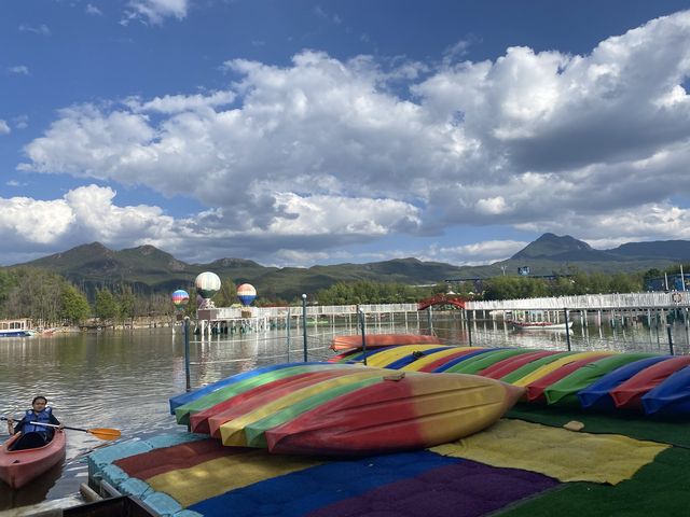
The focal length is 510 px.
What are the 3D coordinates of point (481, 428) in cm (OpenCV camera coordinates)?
(206, 256, 773)

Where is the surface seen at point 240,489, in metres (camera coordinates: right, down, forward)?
(-1.22, 2.71, 5.99)

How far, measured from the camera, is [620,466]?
572 cm

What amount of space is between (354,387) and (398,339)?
9925 mm

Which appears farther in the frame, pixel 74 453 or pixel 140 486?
pixel 74 453

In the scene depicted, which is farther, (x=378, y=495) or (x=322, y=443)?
(x=322, y=443)

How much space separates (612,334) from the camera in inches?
1618

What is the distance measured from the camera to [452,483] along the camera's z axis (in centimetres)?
569

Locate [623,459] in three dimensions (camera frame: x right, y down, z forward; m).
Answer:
(3.26, 2.36, 6.00)

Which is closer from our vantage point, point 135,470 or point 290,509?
point 290,509

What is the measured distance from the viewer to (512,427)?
8.09 metres

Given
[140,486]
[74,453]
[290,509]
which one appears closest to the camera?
[290,509]

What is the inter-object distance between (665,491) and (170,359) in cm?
3261

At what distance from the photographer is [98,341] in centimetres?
5931

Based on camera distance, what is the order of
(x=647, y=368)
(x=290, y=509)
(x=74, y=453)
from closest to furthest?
(x=290, y=509) → (x=647, y=368) → (x=74, y=453)

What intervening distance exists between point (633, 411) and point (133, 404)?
13956mm

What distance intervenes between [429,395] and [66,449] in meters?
8.19

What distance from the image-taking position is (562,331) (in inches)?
1928

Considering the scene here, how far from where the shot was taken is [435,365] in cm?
1229

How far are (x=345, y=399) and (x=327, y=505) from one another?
2004mm

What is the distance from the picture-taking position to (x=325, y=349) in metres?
34.2

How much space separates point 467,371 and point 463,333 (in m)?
35.5

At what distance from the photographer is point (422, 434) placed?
7082 mm
